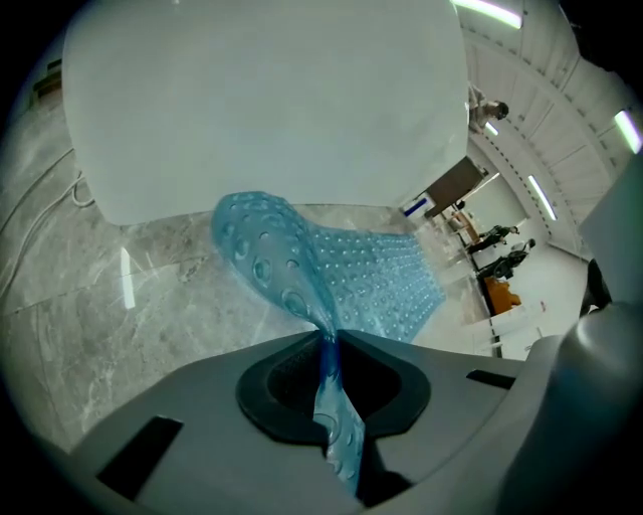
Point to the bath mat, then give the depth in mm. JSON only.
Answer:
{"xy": [371, 282], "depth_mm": 421}

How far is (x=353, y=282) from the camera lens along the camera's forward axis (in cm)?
38.1

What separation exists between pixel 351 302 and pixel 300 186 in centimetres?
30.4

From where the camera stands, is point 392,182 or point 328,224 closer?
point 328,224

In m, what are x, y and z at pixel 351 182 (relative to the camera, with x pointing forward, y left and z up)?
(0.439, -0.075, 0.227)

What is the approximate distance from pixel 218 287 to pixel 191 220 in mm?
142

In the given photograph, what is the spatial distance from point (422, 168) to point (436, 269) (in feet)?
2.026

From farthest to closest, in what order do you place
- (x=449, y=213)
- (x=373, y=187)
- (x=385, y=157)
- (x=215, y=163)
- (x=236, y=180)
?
(x=449, y=213), (x=373, y=187), (x=385, y=157), (x=236, y=180), (x=215, y=163)

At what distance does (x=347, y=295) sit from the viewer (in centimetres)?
35.0

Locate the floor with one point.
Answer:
(151, 302)

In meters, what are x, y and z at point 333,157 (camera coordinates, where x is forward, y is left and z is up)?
(0.308, -0.014, 0.223)

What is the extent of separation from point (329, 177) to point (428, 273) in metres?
0.701

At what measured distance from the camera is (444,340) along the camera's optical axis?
534 mm

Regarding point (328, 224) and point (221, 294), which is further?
point (328, 224)

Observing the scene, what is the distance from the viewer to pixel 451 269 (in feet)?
3.869

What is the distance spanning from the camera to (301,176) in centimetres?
31.8

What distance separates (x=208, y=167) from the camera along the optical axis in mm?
181

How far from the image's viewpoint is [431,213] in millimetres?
1456

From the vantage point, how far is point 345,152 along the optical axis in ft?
1.013
